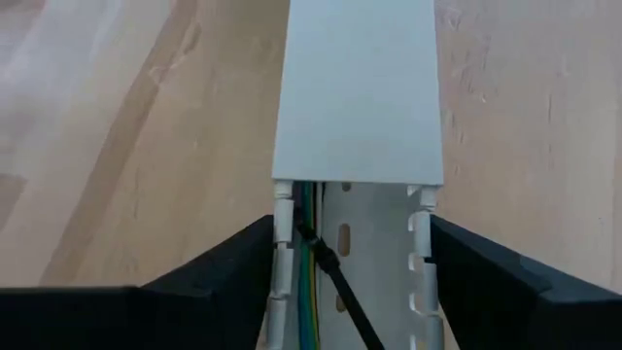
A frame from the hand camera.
To center the black ziptie @ <348, 296> on the tool axis, the gripper moves 3 millimeters to the right and 30 millimeters down.
